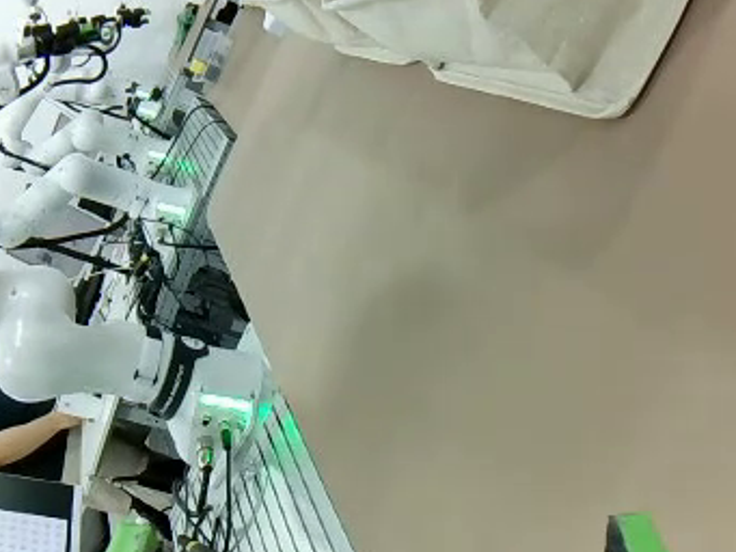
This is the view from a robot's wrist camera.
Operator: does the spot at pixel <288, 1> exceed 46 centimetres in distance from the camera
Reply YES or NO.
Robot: YES.
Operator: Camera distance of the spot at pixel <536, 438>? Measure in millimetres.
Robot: 393 millimetres.
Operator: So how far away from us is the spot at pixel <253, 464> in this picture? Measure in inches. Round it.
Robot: 42 inches.
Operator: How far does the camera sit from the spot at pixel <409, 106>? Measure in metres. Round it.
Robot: 0.69 metres.
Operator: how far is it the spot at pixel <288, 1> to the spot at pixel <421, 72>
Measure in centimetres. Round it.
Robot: 14 centimetres.
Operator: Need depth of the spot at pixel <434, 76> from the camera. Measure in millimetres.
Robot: 663 millimetres.
